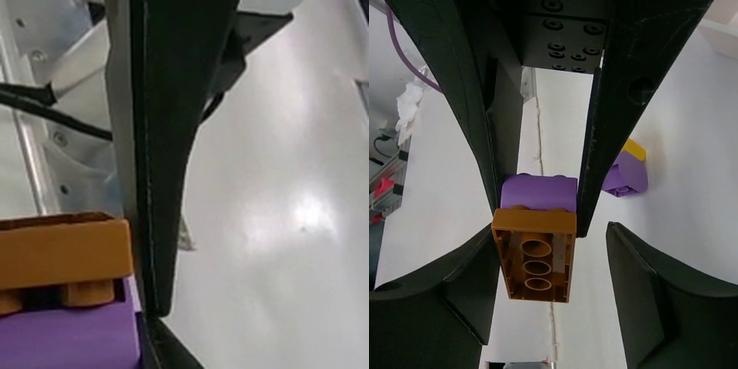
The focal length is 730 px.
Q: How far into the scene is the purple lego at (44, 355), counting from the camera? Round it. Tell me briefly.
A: The distance between the lens and the purple lego at (44, 355) is 12 cm.
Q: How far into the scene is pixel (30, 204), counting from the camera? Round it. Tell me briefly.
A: The distance between the lens and pixel (30, 204) is 43 cm.
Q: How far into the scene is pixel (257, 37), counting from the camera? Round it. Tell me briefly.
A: The distance between the lens and pixel (257, 37) is 38 cm.
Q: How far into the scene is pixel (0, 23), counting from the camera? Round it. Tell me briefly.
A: The distance between the lens and pixel (0, 23) is 47 cm.
